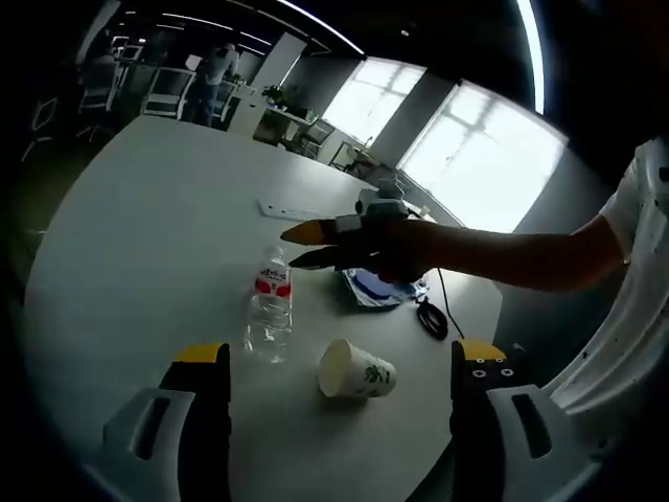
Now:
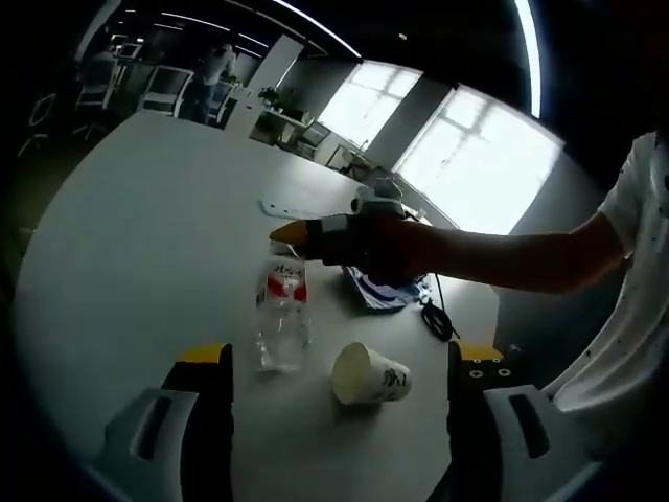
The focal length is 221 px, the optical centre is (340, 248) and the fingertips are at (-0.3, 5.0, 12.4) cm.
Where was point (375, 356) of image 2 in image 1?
[358, 353]
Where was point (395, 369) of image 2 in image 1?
[378, 366]
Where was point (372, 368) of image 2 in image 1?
[353, 365]
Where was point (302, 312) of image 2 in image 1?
[289, 310]
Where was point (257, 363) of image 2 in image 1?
[244, 356]
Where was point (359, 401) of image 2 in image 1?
[341, 395]
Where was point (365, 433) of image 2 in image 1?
[349, 427]
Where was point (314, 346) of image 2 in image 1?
[302, 342]
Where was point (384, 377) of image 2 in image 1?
[365, 373]
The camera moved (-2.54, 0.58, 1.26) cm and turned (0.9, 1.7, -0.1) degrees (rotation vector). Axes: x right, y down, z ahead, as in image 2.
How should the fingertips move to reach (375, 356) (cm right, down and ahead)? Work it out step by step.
Match in image 1: (358, 353)
Lens distortion: too large to triangulate
Depth ≈ 21.8 cm
Right of the camera ≈ 3.8 cm
Down from the camera ≈ 11.7 cm
Offset = (right, down, depth) − fingertips = (3.8, 11.7, 21.8) − (-0.3, 5.0, 12.4) = (4.1, 6.7, 9.4) cm
Between the fingers? no
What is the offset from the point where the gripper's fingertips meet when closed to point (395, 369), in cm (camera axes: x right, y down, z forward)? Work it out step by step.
Match in image 1: (378, 366)
Lens distortion: too large to triangulate
Depth ≈ 22.4 cm
Right of the camera ≈ 6.4 cm
Down from the camera ≈ 14.1 cm
Offset = (right, down, depth) − fingertips = (6.4, 14.1, 22.4) − (-0.3, 5.0, 12.4) = (6.7, 9.1, 10.0) cm
Between the fingers? no
